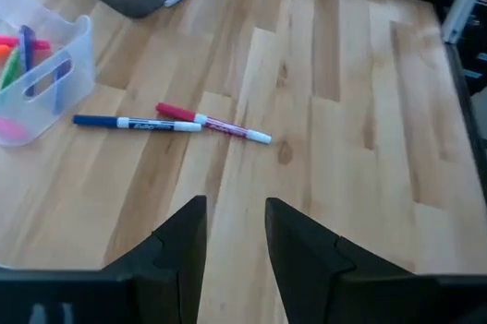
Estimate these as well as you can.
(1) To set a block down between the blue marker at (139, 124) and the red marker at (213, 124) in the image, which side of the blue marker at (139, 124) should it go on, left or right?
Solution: Right
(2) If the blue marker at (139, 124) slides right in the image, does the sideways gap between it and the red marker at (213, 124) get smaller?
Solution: Yes
